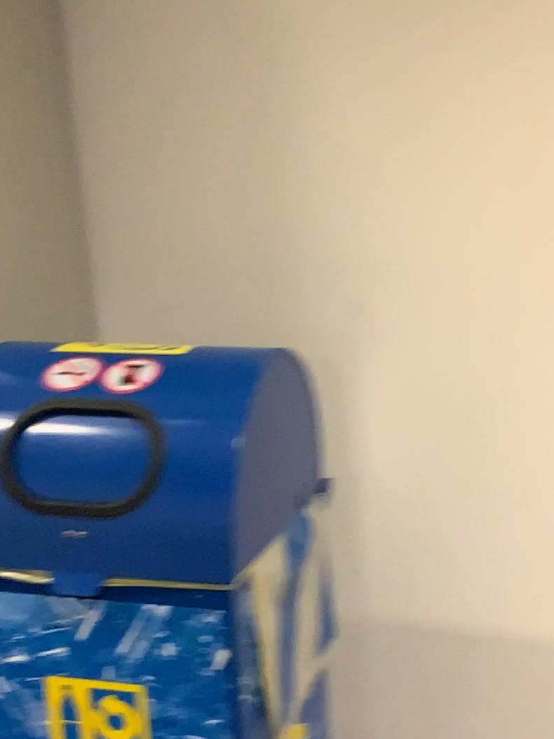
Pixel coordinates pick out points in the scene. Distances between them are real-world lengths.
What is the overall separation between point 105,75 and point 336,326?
1.79 feet

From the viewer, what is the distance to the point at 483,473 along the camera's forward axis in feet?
5.88

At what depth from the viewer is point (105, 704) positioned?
1328mm

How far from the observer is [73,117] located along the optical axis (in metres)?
1.84

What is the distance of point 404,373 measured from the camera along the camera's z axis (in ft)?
5.86

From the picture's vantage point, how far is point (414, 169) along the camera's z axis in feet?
5.55

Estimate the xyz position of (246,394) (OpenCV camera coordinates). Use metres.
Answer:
(-0.03, 0.03, 1.28)

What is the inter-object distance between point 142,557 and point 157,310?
72 centimetres

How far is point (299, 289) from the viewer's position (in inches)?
70.9

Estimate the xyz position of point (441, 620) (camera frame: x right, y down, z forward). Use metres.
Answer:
(0.28, 0.43, 1.88)

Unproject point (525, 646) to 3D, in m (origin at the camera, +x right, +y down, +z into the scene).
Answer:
(0.42, 0.47, 1.85)

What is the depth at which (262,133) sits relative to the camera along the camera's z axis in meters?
1.75

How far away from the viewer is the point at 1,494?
51.3 inches

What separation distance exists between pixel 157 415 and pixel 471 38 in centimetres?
76

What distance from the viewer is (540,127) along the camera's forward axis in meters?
1.62
